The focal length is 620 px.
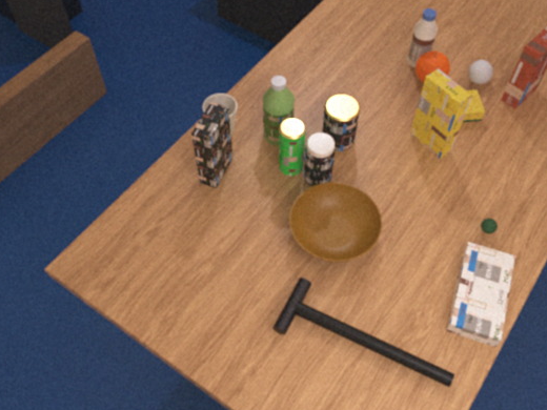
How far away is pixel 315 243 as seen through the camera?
1.227 meters

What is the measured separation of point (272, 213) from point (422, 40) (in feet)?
1.829

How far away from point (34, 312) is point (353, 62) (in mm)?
1202

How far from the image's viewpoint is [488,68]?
1429mm

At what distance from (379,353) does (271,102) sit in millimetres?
541

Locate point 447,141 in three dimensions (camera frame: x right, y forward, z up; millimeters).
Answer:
(370, 1300, 135)

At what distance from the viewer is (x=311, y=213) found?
4.131 ft

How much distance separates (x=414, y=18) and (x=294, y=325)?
0.914 m

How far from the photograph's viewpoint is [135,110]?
7.628ft

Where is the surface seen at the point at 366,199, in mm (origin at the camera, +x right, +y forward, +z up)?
(188, 1242, 12)

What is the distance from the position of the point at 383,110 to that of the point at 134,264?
0.662 meters

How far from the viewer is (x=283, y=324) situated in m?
1.111

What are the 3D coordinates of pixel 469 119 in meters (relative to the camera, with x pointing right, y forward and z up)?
(0.449, 1.399, 0.196)

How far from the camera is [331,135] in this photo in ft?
4.320

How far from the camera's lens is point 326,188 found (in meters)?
1.261

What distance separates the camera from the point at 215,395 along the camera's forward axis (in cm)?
106.9

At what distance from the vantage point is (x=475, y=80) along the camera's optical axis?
1.445 m

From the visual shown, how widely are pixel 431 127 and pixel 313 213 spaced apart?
0.320 meters
